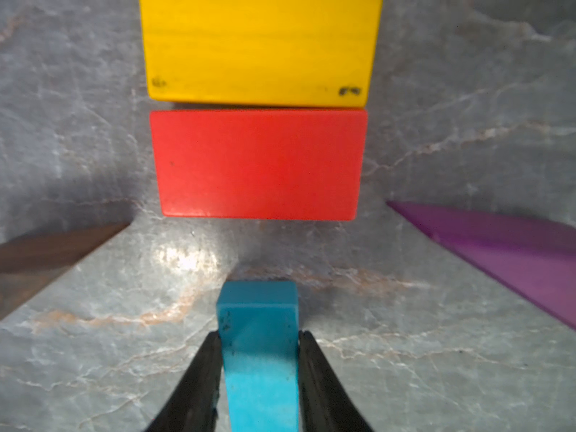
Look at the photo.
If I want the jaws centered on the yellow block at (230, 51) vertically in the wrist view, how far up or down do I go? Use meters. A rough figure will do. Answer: 0.09 up
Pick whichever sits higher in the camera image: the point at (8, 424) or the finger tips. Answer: the finger tips
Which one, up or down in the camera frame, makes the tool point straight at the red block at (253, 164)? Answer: up
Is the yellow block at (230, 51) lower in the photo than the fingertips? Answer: no
